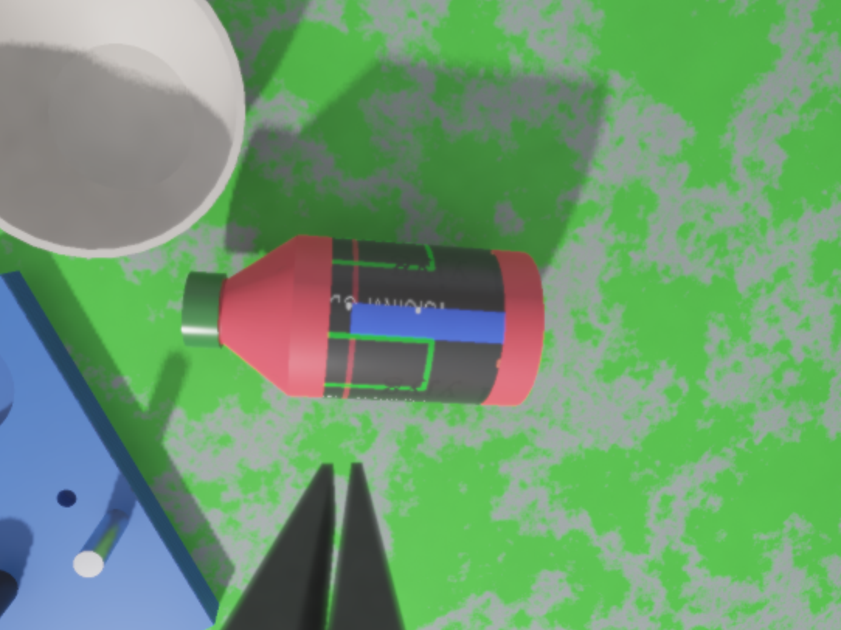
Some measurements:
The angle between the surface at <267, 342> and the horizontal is 38 degrees.
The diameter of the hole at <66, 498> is 8 mm.
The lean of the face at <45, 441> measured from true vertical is 90 degrees.
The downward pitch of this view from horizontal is 76 degrees.
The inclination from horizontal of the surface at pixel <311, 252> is 59 degrees.
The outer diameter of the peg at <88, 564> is 11 mm.
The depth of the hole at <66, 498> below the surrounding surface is 8 mm.
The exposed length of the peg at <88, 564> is 34 mm.
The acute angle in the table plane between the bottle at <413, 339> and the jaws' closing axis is 5 degrees.
